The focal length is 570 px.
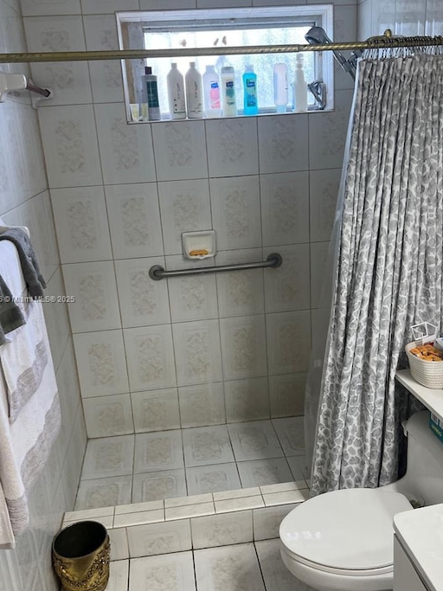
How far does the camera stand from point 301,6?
2.59m

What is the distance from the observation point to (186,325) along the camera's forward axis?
2.91 metres

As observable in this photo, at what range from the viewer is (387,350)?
6.27ft

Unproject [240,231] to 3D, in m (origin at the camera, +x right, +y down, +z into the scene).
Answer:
(0.09, -0.32, 2.81)

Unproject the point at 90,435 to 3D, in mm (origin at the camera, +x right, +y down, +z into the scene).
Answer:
(-686, 735, 2999)

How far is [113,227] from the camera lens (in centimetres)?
274

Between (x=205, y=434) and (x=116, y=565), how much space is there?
857 mm

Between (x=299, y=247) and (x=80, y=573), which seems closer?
(x=80, y=573)

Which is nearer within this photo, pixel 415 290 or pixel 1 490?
pixel 1 490

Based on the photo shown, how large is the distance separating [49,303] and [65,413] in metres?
0.50

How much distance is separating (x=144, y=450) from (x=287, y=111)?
181cm

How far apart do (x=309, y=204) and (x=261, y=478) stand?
1.33 m

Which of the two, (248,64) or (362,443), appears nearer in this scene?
(362,443)

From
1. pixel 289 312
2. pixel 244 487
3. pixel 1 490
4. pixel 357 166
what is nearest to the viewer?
pixel 1 490

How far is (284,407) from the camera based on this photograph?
308cm

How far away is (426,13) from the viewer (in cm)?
194

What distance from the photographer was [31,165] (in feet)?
7.73

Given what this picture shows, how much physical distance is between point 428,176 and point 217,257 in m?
1.24

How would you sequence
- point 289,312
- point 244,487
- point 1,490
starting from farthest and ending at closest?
point 289,312 → point 244,487 → point 1,490

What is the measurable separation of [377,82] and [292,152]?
953 millimetres

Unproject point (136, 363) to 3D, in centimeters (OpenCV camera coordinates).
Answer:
(-44, 35, 293)

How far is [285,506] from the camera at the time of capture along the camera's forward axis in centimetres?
226

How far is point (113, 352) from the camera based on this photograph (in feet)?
9.51
